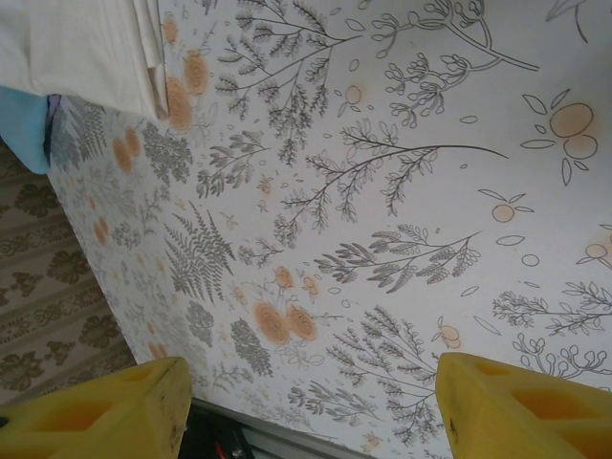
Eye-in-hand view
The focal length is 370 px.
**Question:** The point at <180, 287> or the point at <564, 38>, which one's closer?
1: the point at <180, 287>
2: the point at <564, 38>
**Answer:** 2: the point at <564, 38>

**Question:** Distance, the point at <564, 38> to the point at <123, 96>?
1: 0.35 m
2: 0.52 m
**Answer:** 1: 0.35 m

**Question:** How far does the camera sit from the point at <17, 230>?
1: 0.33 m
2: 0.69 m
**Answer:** 2: 0.69 m

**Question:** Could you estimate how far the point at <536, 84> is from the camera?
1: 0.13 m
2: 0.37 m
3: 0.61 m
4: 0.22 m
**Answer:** 1: 0.13 m

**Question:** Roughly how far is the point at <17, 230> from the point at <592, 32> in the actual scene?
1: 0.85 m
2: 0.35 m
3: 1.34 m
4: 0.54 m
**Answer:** 1: 0.85 m

